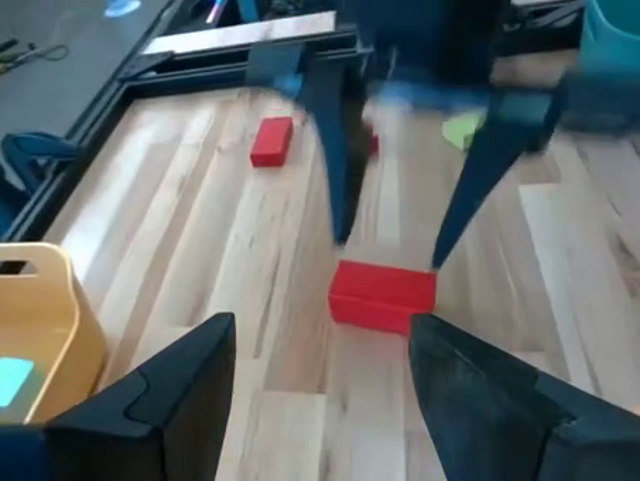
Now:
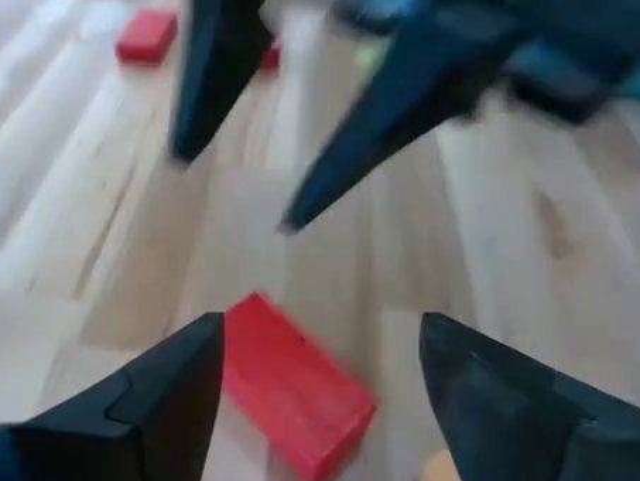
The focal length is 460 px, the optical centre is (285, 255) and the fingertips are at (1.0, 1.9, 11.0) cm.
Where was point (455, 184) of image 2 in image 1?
[534, 229]
